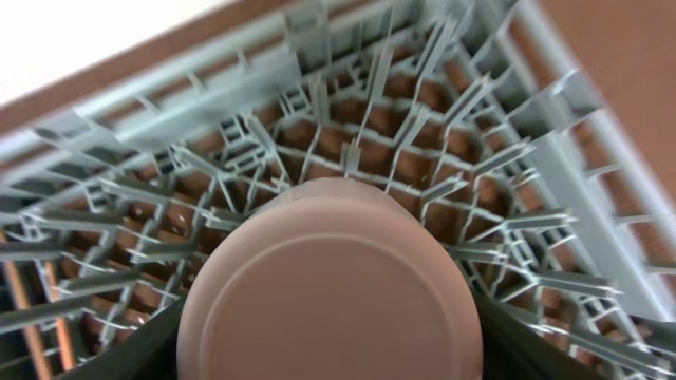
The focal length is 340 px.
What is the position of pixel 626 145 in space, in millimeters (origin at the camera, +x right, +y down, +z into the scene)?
(196, -29, 228)

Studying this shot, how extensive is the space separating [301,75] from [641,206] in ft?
0.920

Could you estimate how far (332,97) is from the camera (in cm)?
32.2

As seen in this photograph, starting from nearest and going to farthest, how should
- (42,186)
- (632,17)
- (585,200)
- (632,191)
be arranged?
(632,191)
(585,200)
(42,186)
(632,17)

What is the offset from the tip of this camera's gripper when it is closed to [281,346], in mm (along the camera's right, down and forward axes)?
(-11, -2, -25)

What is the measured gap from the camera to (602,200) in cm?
25.7

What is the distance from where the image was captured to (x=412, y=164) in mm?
315

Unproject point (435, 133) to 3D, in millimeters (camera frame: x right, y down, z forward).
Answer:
(95, -52, 323)

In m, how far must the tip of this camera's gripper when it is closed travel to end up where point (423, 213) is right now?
0.225

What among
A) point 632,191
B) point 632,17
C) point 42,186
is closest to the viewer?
point 632,191

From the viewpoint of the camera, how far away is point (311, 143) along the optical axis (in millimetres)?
318

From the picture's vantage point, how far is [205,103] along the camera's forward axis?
0.933 ft

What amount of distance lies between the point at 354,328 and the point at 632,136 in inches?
15.04

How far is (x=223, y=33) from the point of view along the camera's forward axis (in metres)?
0.341

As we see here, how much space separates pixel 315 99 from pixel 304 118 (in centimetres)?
4.1

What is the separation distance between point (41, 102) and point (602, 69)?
1.805ft

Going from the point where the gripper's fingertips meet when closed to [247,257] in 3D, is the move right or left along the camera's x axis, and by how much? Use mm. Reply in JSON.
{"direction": "left", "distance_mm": 18}

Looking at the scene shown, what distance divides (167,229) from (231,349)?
275mm

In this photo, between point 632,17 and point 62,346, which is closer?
point 62,346

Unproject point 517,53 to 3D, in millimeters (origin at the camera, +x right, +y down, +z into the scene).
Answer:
(146, -108, 272)

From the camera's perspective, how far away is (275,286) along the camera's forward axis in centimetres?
6.9

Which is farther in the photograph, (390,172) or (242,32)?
(390,172)

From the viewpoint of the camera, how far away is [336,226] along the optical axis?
0.223ft

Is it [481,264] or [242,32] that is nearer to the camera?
[242,32]

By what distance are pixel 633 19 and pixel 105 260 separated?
0.558 m

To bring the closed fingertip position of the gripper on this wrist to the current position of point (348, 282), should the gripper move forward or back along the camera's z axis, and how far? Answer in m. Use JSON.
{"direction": "back", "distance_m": 0.026}

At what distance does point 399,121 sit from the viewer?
321mm
